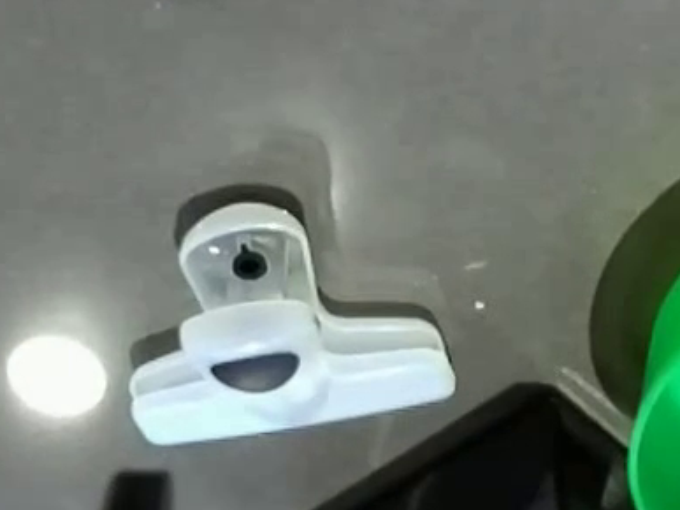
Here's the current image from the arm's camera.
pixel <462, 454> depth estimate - 14.5 inches
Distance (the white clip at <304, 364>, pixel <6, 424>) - 4.5 inches
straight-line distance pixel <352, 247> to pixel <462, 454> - 3.1 inches
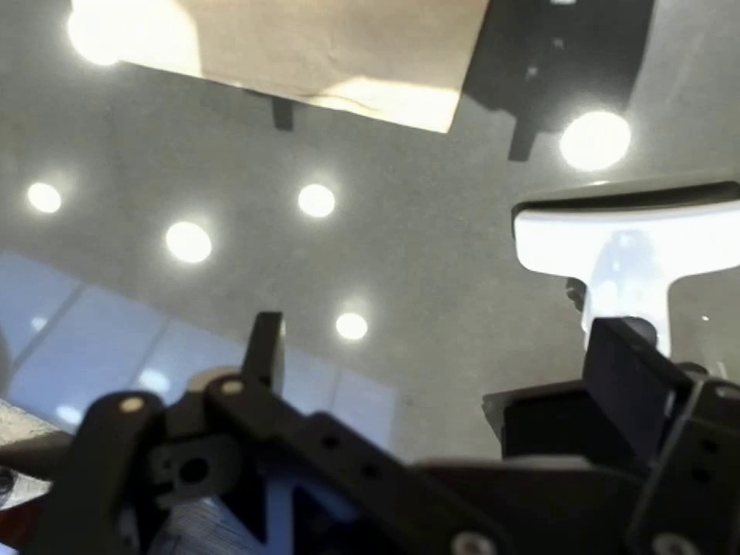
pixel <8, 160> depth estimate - 11.8 inches
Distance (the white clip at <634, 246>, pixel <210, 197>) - 7.9 inches
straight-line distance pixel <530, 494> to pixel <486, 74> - 7.0 inches
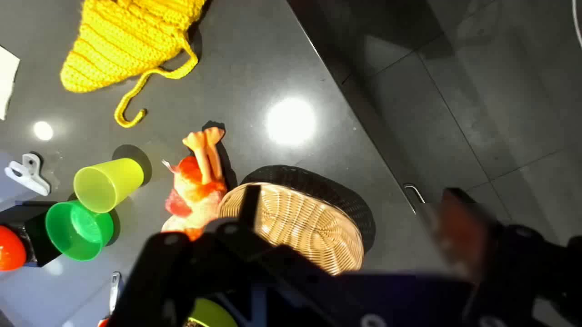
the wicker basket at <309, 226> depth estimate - 20.8 inches
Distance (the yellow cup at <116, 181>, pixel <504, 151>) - 55.6 inches
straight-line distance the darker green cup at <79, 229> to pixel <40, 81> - 10.8 inches
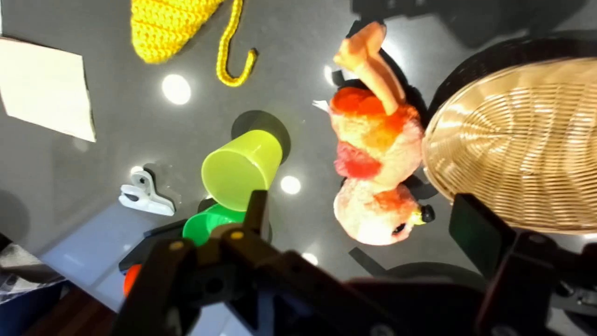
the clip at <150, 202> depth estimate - 20.0 inches
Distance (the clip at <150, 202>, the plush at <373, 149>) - 13.9 inches
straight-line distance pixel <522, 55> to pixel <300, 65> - 8.2 inches
